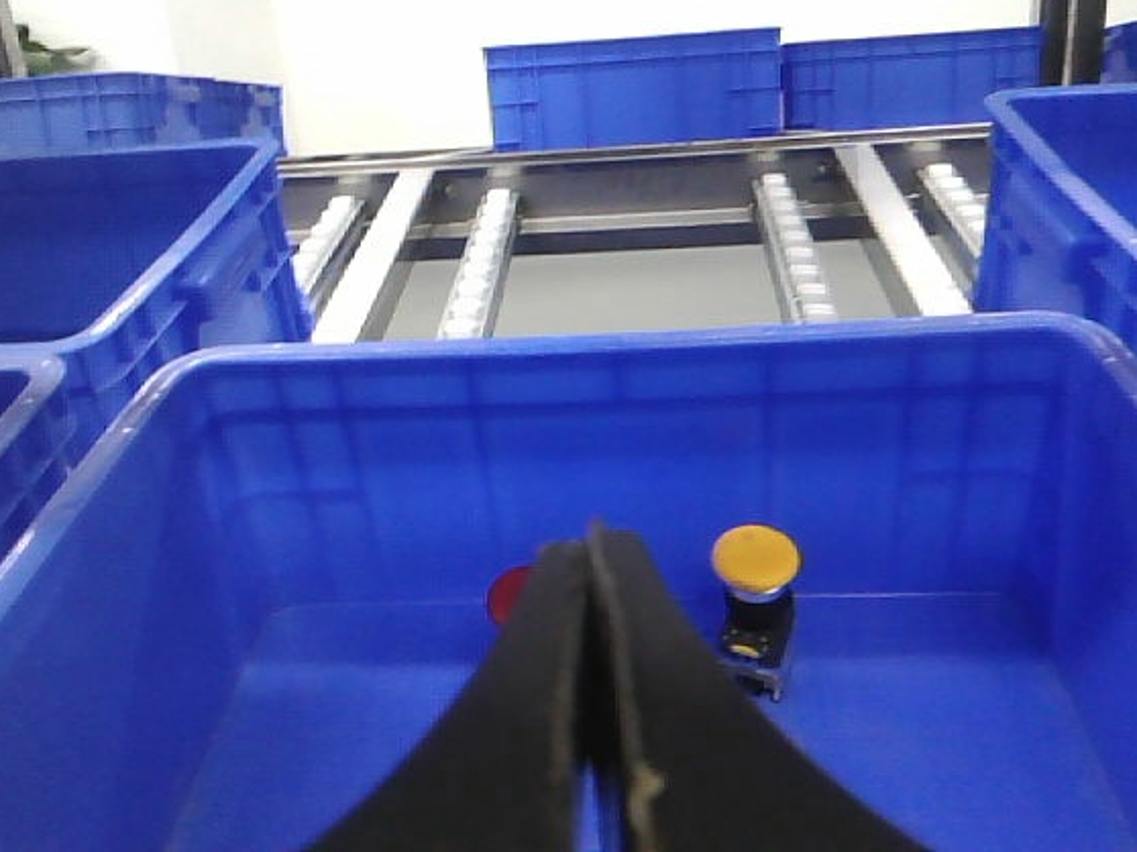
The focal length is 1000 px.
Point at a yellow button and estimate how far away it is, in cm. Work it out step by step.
Pixel: (754, 557)
Edges: (712, 559), (799, 559)
Size in the image = 799 - 712 = 87 px
True size ≈ 3.8 cm
Depth = focal length * true size / size in the image = 1000 * 3.8 / 87 = 43.7 cm
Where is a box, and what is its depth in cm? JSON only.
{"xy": [1109, 215], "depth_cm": 52.3}
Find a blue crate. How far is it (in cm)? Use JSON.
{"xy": [113, 261], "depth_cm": 80.4}
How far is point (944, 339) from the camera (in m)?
0.44
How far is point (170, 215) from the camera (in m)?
0.78
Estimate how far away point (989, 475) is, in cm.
47.5
